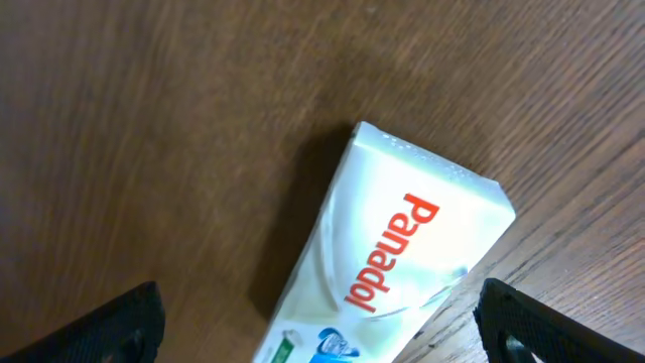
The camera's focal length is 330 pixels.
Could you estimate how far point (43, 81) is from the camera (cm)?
14.4 cm
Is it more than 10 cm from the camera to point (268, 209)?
yes
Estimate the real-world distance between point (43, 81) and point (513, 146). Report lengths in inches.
7.7 in
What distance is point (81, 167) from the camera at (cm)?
16.1 cm
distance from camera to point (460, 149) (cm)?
11.4 cm
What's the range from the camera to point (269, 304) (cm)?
16.9 cm
